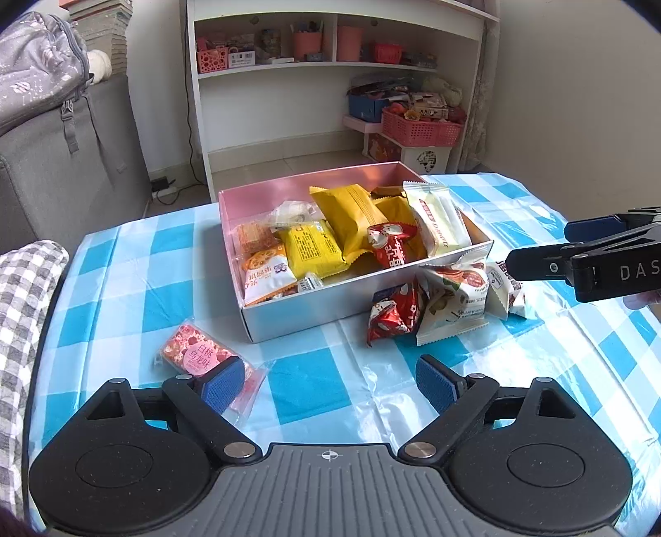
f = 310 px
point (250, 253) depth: 31.3 centimeters
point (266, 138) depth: 118.6 centimeters
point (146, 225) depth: 36.4 centimeters
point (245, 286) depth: 27.2 centimeters
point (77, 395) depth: 18.9 centimeters
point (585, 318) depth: 26.7 centimeters
